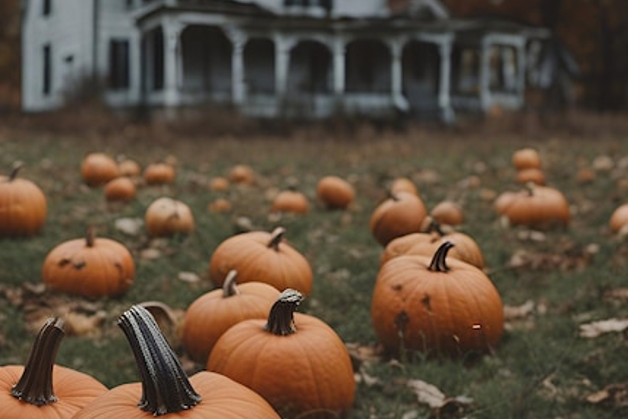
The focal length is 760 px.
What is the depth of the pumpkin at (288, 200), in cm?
695.3
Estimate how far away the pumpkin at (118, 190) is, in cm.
719.1
